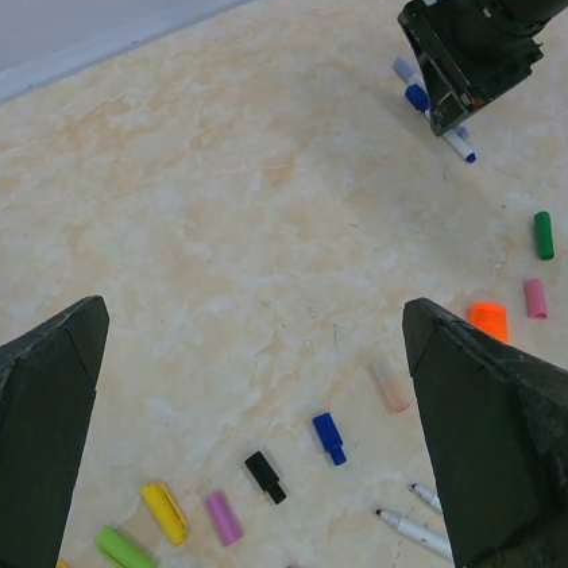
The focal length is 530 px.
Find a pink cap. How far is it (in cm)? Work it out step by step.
Pixel: (227, 524)
Edges: (214, 493), (233, 541)
Size in the image = sqrt((233 - 214)^2 + (541 - 493)^2) = 52 px
Real size ≈ 3.1 cm
Depth = focal length * real size / size in the image = 530 * 3.1 / 52 = 31.6 cm
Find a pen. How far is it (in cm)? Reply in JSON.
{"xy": [395, 520], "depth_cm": 32.7}
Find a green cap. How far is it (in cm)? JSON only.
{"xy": [109, 548], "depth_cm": 32.7}
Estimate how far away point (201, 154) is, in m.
0.52
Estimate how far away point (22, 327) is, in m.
0.42
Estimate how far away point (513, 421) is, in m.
0.09
